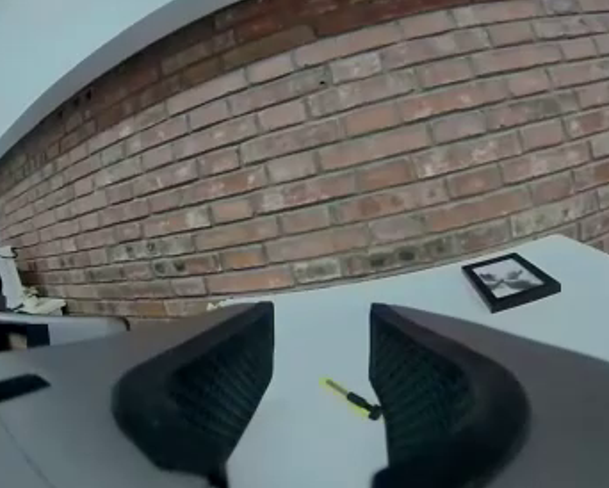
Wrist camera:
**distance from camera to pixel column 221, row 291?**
Looks like 68.5 centimetres.

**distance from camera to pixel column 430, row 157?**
Looks like 48.2 centimetres.

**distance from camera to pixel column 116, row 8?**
Looks like 41.0 centimetres.

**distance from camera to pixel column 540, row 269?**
Looks like 35.0 centimetres.

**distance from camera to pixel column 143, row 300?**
Looks like 77.4 centimetres.

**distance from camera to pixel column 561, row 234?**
Looks like 44.9 centimetres.

